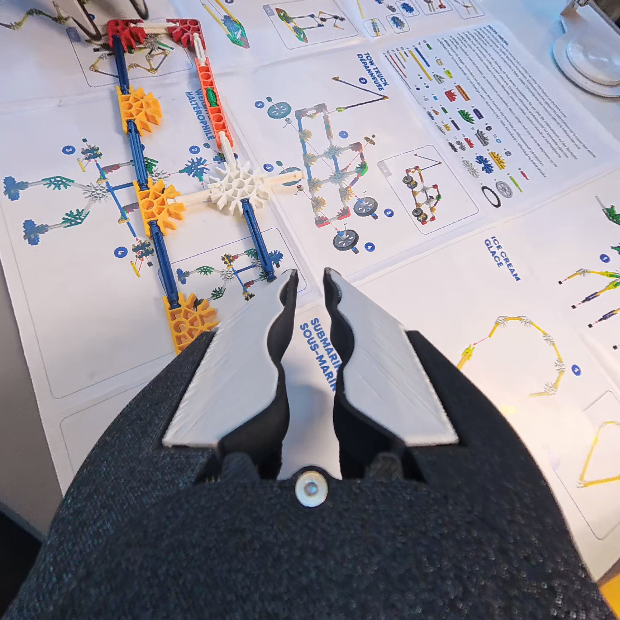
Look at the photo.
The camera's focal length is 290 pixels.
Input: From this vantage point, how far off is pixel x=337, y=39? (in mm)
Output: 236 mm.
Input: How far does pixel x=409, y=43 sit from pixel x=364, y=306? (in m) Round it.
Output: 0.29 m.
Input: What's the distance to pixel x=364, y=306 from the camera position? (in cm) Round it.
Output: 11 cm.
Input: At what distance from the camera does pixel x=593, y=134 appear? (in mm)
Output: 240 mm.
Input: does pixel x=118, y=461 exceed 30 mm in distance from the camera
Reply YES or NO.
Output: YES.
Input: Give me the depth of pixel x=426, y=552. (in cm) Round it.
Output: 4 cm.
